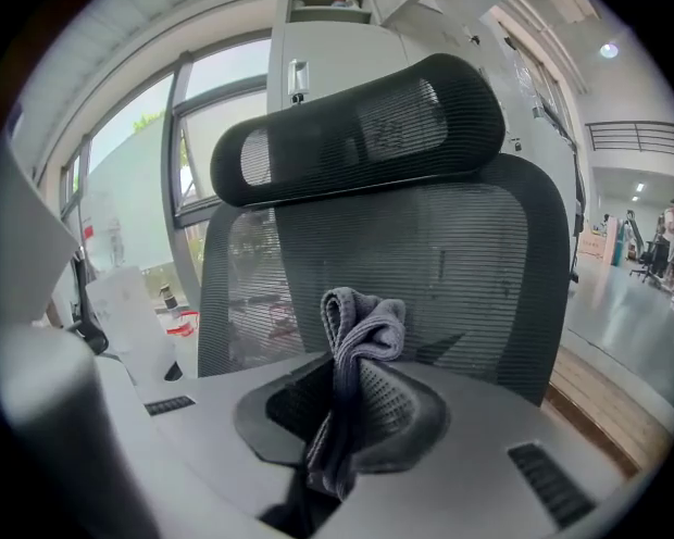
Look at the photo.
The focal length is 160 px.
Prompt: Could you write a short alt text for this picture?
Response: A wide-angle view from a gripper facing a mesh-backed office chair in a bright room with large windows.

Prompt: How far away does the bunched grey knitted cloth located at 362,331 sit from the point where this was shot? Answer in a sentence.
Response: I'd say 9.2cm.

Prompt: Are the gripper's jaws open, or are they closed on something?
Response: Closed on a bunched cloth

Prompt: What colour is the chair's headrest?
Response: Black

